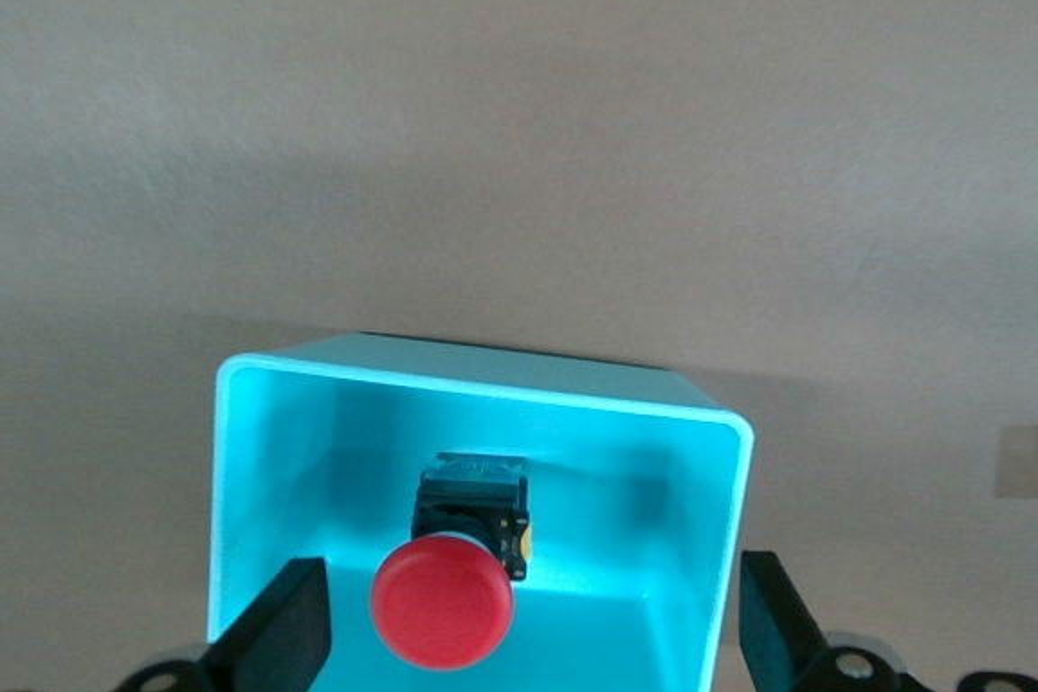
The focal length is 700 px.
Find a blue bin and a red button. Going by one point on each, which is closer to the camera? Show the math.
Blue bin: pixel (330, 426), depth ~ 25.9 cm
Red button: pixel (442, 591), depth ~ 18.3 cm
Depths: 18.3 < 25.9
Closer: red button
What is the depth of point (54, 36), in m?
0.241
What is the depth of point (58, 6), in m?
0.240
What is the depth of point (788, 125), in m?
0.246
